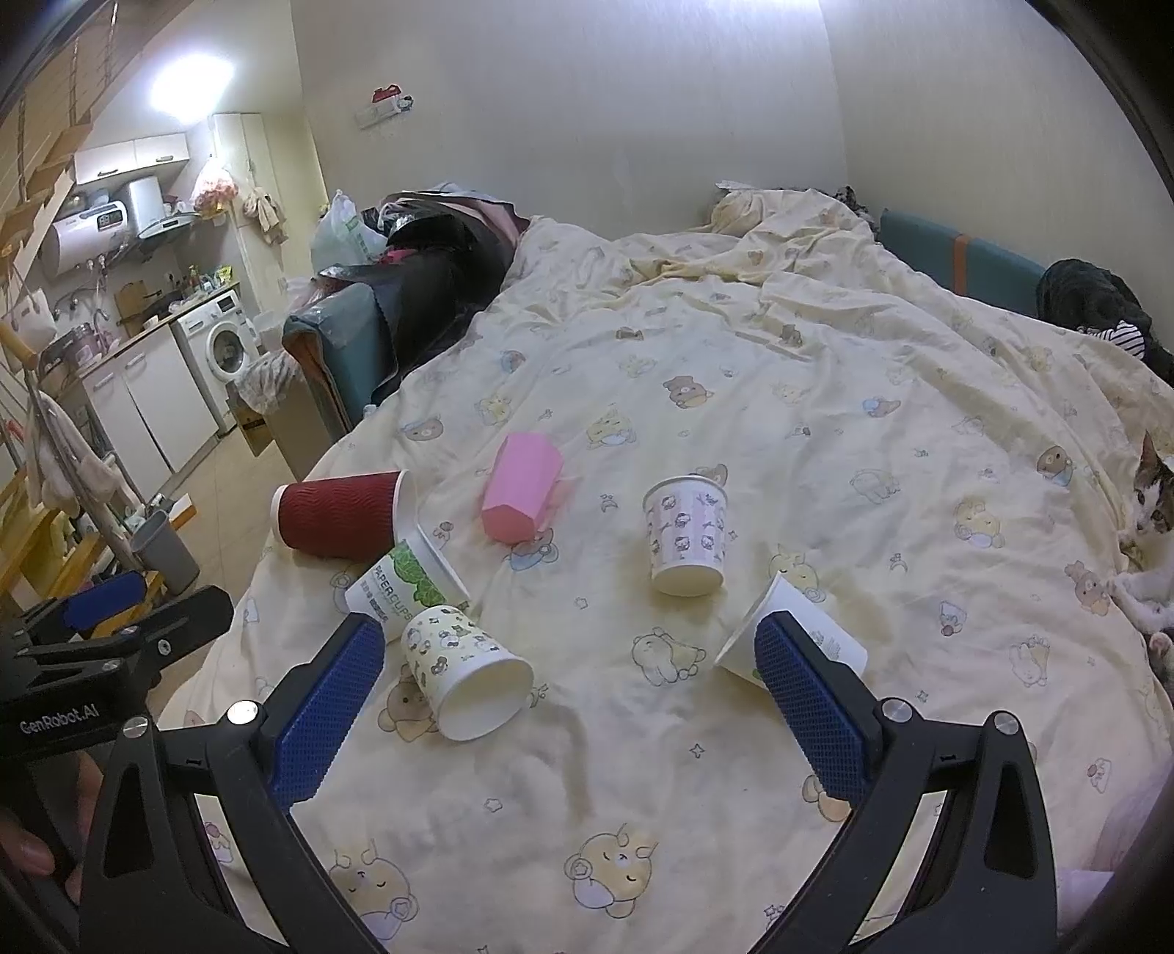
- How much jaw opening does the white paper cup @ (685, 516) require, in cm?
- Best guess: 5.7 cm.
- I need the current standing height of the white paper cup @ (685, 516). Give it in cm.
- Its top is 5.4 cm up.
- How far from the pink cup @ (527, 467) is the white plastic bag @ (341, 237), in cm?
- The distance is about 105.7 cm.
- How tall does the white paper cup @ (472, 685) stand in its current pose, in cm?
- It stands 6.4 cm high.
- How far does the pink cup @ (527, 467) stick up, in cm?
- It's 5.1 cm tall.
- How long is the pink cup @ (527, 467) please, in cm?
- Roughly 11.0 cm at its longest.
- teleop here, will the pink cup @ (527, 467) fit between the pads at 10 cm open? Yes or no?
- yes
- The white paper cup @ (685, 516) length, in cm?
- around 8.9 cm
